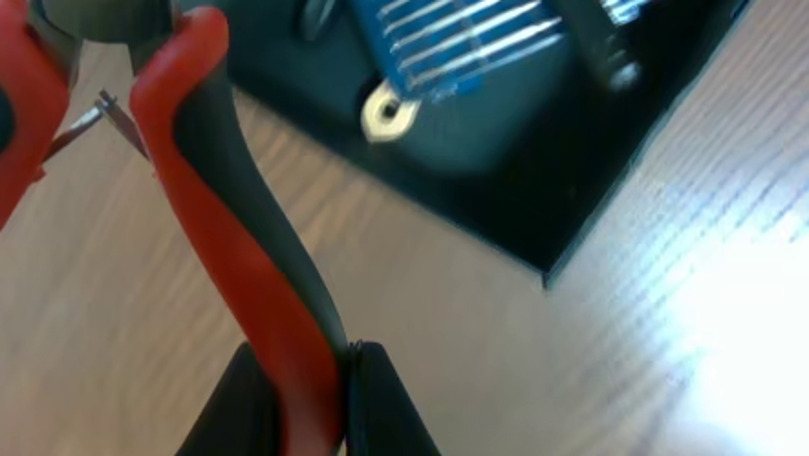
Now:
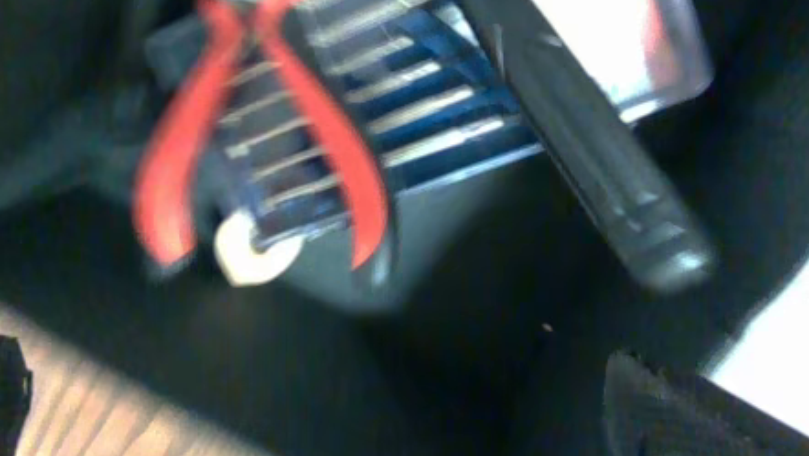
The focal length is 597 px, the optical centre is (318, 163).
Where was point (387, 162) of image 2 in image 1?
[480, 49]
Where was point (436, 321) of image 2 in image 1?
[495, 186]
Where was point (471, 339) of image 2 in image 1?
[517, 201]
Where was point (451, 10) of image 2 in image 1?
out of view
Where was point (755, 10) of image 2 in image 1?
out of view
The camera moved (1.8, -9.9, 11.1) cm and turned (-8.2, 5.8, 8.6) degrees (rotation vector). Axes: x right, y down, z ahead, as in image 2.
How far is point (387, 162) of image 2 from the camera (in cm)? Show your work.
In image 1: (480, 49)
Lens distortion: small
Corrected for the turn = (480, 49) rotated by (8.2, -5.8, -8.6) degrees = (396, -58)
Shift in y = -58 - 162 = -220 px
Pixels from centre = -58 - 163 = -221 px
Depth = (focal length * move down - pixels from centre * move ahead) / shift = (597 * (-9.9) - (-221) * 11.1) / (-220) = (-5910.3 - (-2453.1)) / (-220) = -3457.2 / (-220) = 15.7 cm
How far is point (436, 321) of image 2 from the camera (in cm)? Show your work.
In image 1: (495, 186)
Lens distortion: small
Corrected for the turn = (495, 186) rotated by (8.2, -5.8, -8.6) degrees = (427, 79)
Shift in y = 79 - 321 = -242 px
Pixels from centre = 79 - 163 = -84 px
Depth = (focal length * move down - pixels from centre * move ahead) / shift = (597 * (-9.9) - (-84) * 11.1) / (-242) = (-5910.3 - (-932.4)) / (-242) = -4977.9 / (-242) = 20.6 cm
